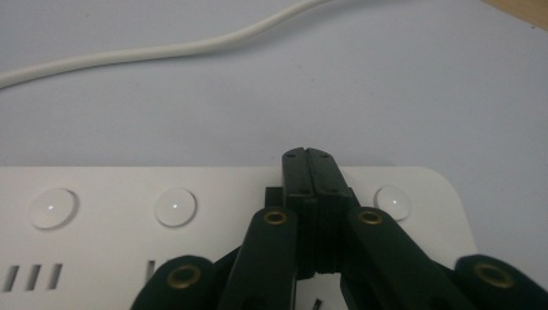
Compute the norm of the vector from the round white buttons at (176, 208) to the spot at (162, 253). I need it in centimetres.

1.6 centimeters

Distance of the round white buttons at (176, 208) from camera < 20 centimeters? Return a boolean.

True

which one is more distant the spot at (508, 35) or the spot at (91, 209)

The spot at (508, 35)

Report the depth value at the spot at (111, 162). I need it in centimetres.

14.1 centimeters

